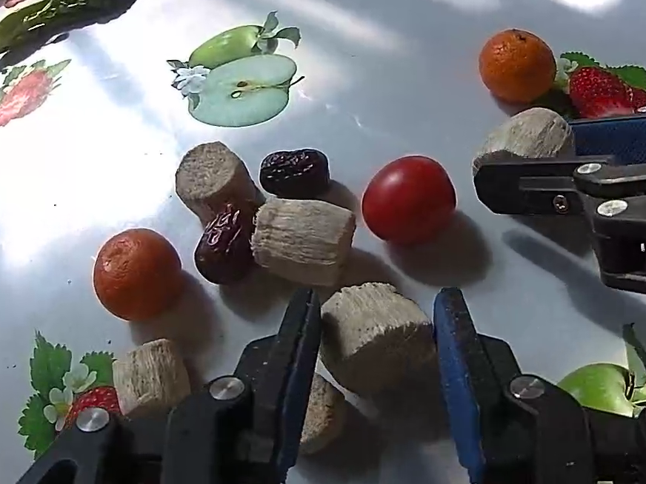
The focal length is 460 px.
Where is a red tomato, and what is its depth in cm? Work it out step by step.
Location: (407, 206)
Endpoints: (376, 235), (443, 168)
Span in pixels = √((443 - 376)² + (235 - 168)²) = 95 px
True span ≈ 3.1 cm
Depth = focal length × true span / span in pixels = 460 × 3.1 / 95 = 15.0 cm
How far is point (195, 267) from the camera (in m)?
0.15
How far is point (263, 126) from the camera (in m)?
0.20
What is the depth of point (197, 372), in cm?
13.1
